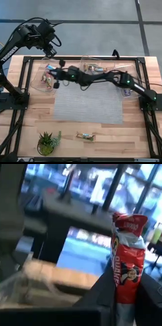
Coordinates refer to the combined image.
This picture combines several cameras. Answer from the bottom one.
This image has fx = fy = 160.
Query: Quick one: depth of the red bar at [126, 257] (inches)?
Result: Around 3.1 inches
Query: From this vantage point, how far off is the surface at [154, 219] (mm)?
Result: Around 3137 millimetres
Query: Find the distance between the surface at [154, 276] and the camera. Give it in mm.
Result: Around 3068 millimetres
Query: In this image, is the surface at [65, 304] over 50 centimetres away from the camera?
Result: Nope
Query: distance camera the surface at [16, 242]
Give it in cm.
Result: Around 28.5 centimetres
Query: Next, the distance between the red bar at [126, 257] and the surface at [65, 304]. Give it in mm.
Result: Around 296 millimetres
